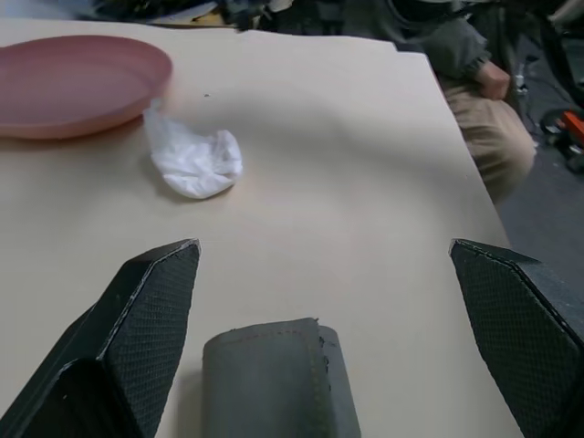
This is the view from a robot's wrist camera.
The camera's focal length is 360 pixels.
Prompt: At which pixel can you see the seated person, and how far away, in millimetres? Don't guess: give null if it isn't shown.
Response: [461, 68], 897 mm

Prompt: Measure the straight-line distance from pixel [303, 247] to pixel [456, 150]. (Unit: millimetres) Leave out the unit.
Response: 193

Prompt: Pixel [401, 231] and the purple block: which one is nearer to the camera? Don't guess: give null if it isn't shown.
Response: null

